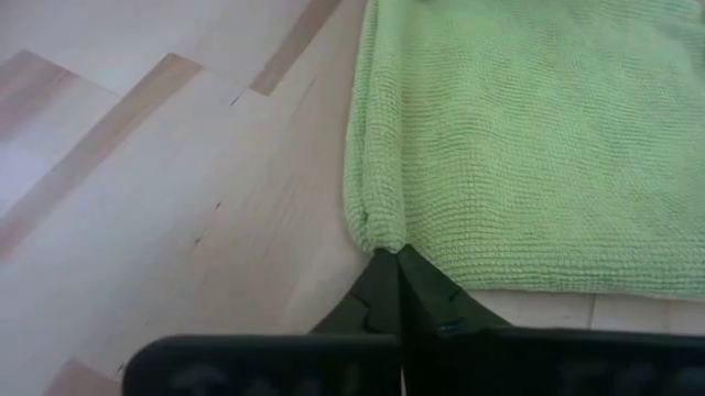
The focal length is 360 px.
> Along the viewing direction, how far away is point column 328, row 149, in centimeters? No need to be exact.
approximately 12 centimeters
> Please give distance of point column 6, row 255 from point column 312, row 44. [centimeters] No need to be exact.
approximately 11 centimeters
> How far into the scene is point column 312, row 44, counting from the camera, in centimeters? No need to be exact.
approximately 14 centimeters
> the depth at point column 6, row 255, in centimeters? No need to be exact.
approximately 9 centimeters
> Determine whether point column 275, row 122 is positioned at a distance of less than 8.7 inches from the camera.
yep
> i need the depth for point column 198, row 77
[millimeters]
approximately 122 millimeters
